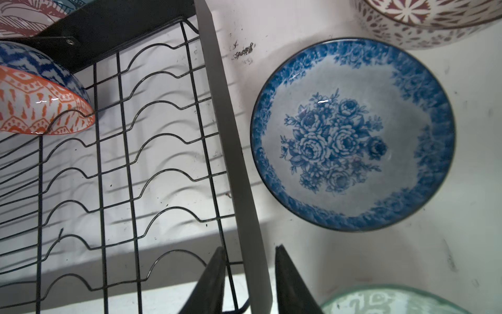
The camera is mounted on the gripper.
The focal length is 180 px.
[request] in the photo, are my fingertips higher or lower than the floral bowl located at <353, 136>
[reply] lower
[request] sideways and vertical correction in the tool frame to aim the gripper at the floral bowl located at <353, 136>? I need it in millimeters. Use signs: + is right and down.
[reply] 91, -32
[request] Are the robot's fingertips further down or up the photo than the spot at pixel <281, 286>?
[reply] up
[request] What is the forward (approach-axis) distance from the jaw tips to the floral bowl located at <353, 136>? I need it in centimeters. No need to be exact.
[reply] 8
